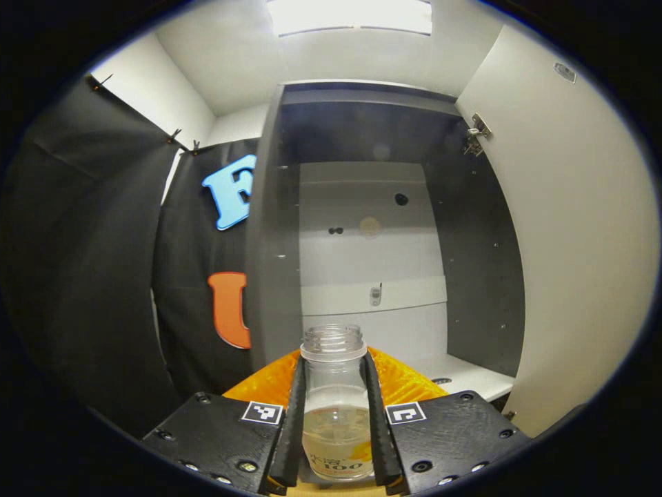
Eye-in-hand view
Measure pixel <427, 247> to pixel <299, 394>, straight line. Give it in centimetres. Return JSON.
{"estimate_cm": 47.3}
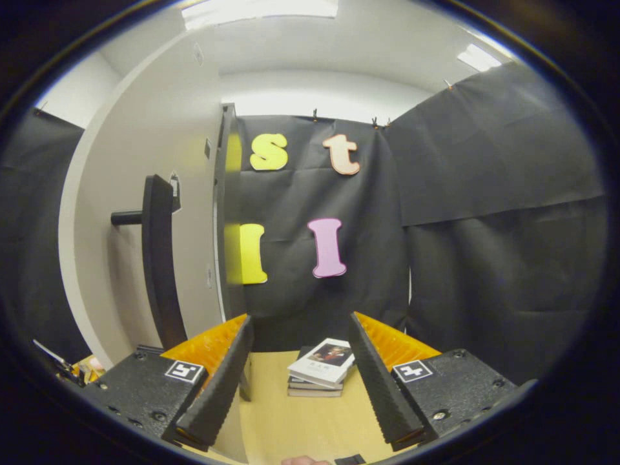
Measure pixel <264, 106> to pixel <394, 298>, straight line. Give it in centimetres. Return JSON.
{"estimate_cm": 138.7}
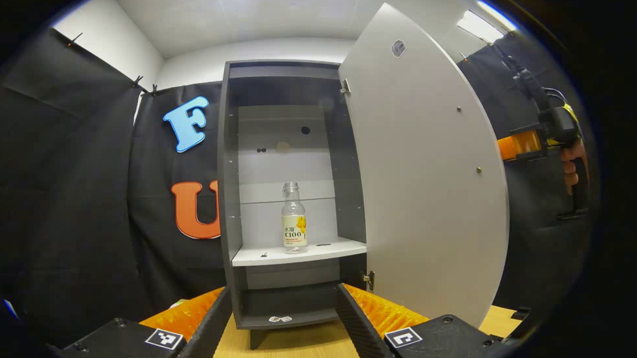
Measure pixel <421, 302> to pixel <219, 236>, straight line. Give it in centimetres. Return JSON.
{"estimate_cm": 79.0}
